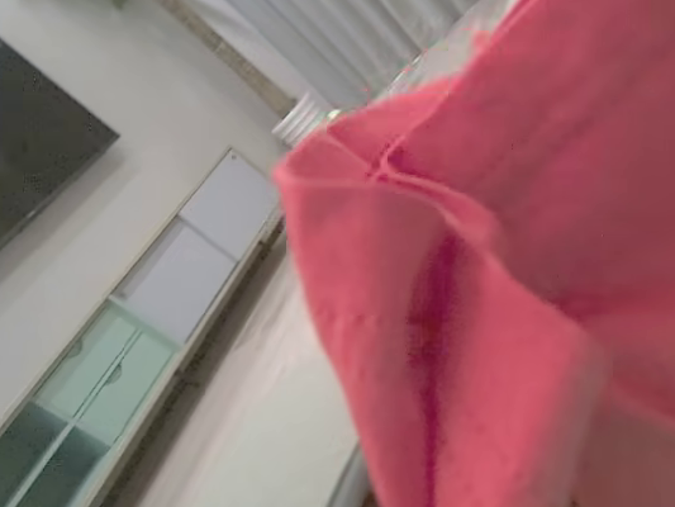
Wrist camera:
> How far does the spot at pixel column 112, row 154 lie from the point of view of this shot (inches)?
Estimated at 121.5 in.
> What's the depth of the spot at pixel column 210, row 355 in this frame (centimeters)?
I'd say 272.1 cm.
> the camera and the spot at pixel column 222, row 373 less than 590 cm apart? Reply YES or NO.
YES
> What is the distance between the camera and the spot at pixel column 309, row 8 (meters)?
Estimated at 3.995 m.
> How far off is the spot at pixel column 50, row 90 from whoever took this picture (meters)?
Somewhere near 3.006 m.
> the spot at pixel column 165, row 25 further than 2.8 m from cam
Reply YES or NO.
YES
